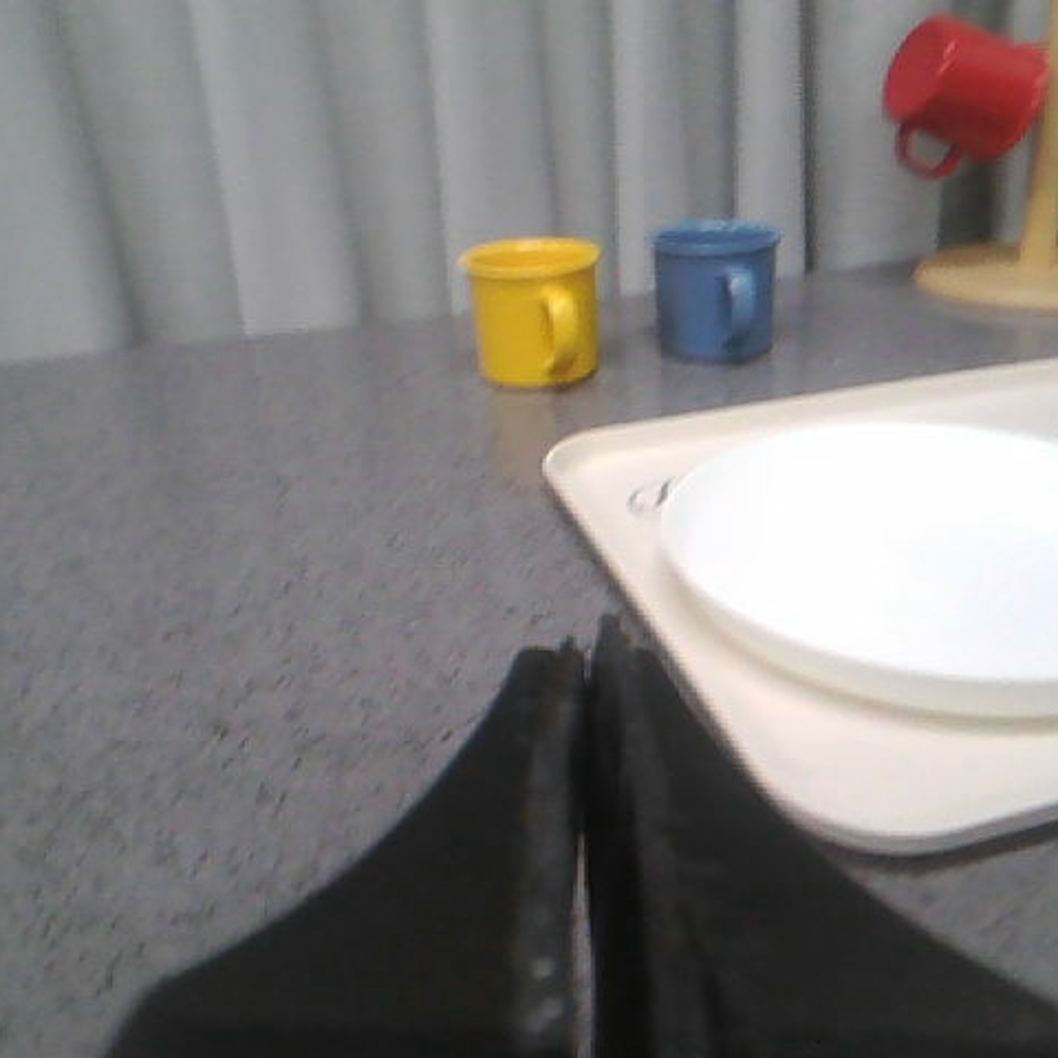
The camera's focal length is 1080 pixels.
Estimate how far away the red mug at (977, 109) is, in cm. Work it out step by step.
True span ≈ 9.1 cm
Endpoints: (887, 81), (1028, 125)
Span in the image = √((1028 − 887)² + (125 − 81)²) = 148 px
Depth = focal length × true span ÷ span in the image = 1080 × 9.1 ÷ 148 = 66.4 cm
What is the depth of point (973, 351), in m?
0.61
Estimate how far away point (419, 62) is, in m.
0.69
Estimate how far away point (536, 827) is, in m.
0.08
